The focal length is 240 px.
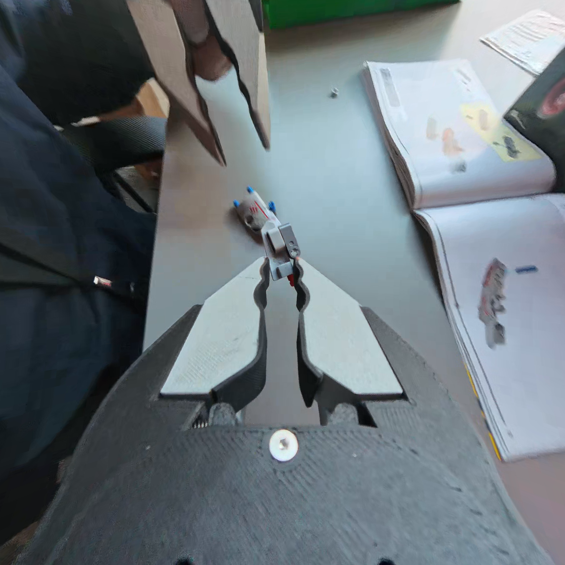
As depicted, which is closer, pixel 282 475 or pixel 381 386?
pixel 282 475

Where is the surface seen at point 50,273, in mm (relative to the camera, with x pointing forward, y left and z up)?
(197, 193, 7)

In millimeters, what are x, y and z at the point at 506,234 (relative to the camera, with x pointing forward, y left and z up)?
(193, -182, 39)

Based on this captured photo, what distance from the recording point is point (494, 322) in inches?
7.25

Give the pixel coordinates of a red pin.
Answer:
(291,281)

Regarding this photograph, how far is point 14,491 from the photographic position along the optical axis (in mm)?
233

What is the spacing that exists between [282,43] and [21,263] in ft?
1.210

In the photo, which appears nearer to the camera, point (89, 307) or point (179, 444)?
point (179, 444)

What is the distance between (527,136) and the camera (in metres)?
0.229

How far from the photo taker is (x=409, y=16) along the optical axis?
31.0 centimetres

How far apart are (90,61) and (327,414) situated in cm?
40.5

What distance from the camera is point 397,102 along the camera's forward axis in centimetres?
25.3

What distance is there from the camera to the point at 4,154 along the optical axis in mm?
187

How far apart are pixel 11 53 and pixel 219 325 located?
0.364m

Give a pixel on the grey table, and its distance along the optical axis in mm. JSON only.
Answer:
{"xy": [321, 183], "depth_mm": 231}

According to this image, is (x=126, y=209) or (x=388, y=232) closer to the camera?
(x=388, y=232)

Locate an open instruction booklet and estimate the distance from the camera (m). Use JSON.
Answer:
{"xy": [489, 244], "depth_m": 0.192}

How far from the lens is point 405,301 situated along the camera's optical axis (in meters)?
0.193

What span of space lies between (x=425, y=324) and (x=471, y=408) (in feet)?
0.206

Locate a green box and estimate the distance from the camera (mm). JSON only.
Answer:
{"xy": [336, 12], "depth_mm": 301}

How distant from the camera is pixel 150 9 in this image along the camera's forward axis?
14.4 centimetres
